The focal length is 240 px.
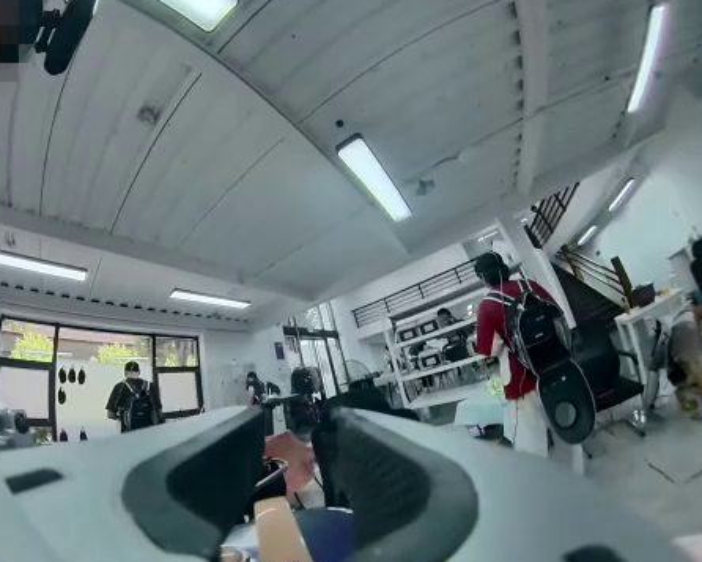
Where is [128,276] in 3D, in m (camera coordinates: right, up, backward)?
(-2.790, 0.099, -2.214)

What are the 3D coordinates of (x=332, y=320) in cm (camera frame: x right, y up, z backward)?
(-44.3, -99.3, -593.4)

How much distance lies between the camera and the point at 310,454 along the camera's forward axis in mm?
1957

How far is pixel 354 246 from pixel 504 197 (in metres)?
2.33

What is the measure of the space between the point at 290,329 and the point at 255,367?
44.66 inches

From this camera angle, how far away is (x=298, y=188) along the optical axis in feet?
6.87

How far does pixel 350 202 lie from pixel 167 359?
4.13 meters

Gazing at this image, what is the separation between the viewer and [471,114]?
73.49 inches

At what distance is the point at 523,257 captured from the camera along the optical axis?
9.645 feet

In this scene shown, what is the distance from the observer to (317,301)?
435.4 centimetres

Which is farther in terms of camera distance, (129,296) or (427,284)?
(427,284)

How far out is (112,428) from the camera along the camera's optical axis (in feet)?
6.82

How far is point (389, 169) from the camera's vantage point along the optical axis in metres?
2.25

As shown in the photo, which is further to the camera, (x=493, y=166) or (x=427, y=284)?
(x=427, y=284)

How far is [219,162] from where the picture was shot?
5.129 feet

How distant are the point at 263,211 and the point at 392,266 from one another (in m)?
2.31

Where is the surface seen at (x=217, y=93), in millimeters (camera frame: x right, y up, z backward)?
(-761, 1191, -1117)

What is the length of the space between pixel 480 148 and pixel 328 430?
2.89 meters

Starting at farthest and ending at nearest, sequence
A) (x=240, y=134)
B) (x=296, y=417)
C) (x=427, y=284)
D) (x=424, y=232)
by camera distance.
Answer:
(x=427, y=284)
(x=296, y=417)
(x=424, y=232)
(x=240, y=134)

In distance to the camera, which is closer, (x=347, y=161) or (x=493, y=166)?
(x=347, y=161)

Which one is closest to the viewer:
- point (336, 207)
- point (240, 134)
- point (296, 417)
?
point (240, 134)

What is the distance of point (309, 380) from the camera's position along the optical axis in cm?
494.7

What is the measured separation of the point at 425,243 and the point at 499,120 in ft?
6.53
